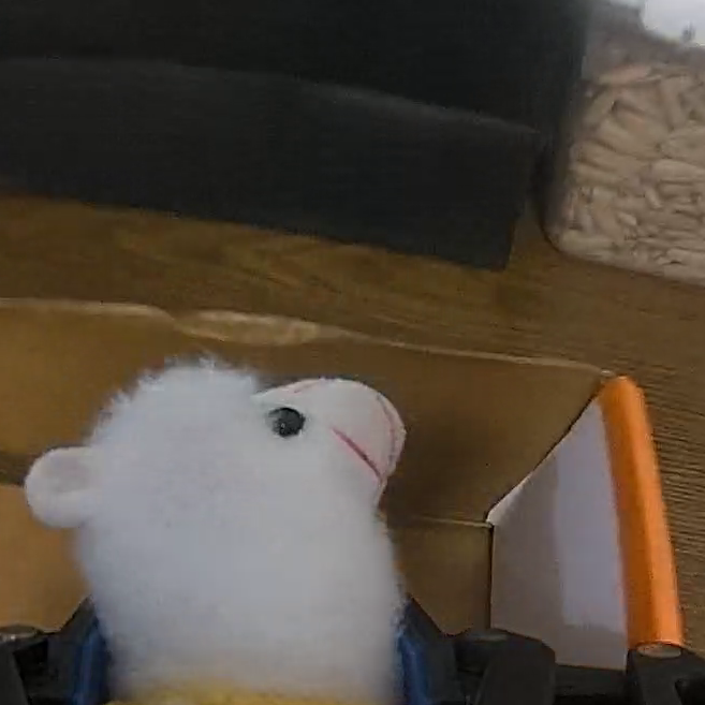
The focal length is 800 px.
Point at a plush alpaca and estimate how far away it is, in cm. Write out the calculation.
Position in the image: (235, 553)
Edges: (98, 611), (402, 586)
Span in pixels = sqrt((402 - 98)^2 + (611 - 586)^2) = 305 px
Physical span: about 4.5 cm
Distance from the camera = focal length * physical span / span in pixels = 800 * 4.5 / 305 = 11.8 cm
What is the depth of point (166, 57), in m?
0.279
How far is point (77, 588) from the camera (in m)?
0.213
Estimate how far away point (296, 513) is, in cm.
11.7
